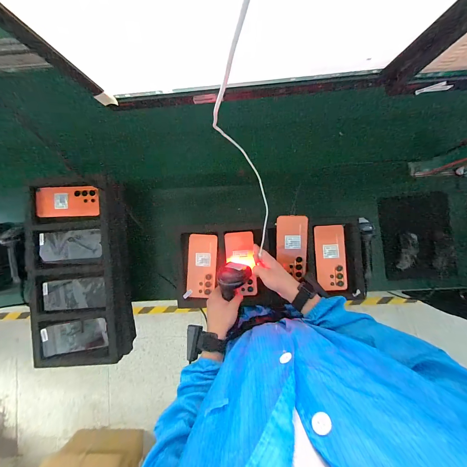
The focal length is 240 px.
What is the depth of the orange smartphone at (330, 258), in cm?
61.8
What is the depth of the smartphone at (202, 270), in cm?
64.0
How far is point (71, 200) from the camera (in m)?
0.617
